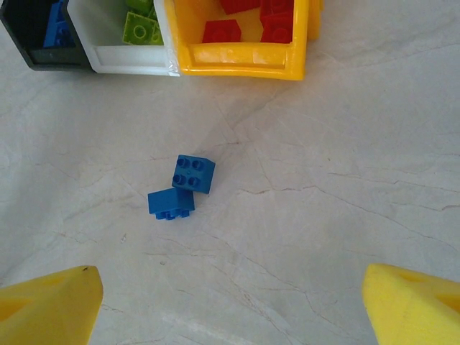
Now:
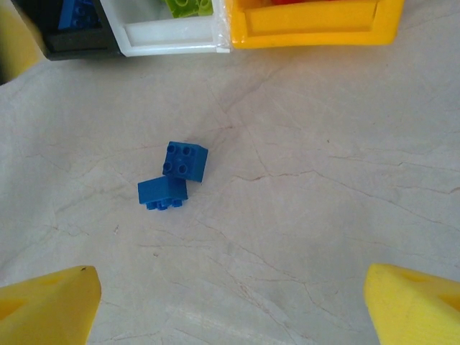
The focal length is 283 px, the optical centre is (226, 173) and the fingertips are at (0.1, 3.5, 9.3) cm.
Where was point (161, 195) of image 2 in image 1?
[171, 206]
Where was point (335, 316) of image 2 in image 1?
[334, 325]
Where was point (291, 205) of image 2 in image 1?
[294, 218]
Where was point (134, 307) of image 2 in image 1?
[140, 313]
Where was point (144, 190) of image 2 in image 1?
[154, 201]
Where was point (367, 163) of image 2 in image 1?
[365, 180]
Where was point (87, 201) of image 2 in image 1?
[95, 209]
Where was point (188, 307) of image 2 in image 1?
[193, 314]
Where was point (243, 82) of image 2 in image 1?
[249, 101]
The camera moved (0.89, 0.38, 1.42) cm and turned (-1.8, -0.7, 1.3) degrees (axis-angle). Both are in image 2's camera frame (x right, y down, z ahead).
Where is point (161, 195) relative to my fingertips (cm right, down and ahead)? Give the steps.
Match in image 1: (171, 206)
Lens distortion: small
Without the rotation = (171, 206) rotated by (1.8, 0.7, -1.3) degrees = (175, 198)
Disparity in x = 175 - 161 = 14 px
Pixels from centre = 175 - 226 = -51 px
Depth = (focal length * move right - pixels from centre * move ahead) / disparity = (283 * 0.89 - (-51) * 1.42) / 14 = (251.87 - (-72.42)) / 14 = 324.29 / 14 = 23.2 cm
Right of the camera = (x - centre x) * depth / focal length = (161 - 226) * 23.2 / 283 = -5.3 cm
Down from the camera = (y - centre y) * depth / focal length = (195 - 173) * 23.2 / 283 = 1.8 cm
Offset = (right, down, depth) - fingertips = (-5.3, 1.8, 23.2) - (0.1, 3.5, 9.3) = (-5.4, -1.7, 13.9) cm
Would the fingertips close on that exact spot? no
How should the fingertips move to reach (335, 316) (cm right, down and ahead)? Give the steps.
Match in image 1: (334, 325)
Lens distortion: small
Without the rotation = (334, 325) rotated by (1.8, 0.7, -1.3) degrees = (339, 312)
Disparity in x = 339 - 335 = 4 px, too small to triangulate
Depth by eye: about 20.2 cm
Right of the camera = (x - centre x) * depth / focal length = (335 - 226) * 20.2 / 283 = 7.8 cm
Down from the camera = (y - centre y) * depth / focal length = (316 - 173) * 20.2 / 283 = 10.2 cm
Offset = (right, down, depth) - fingertips = (7.8, 10.2, 20.2) - (0.1, 3.5, 9.3) = (7.7, 6.7, 10.9) cm
Would the fingertips close on that exact spot? no
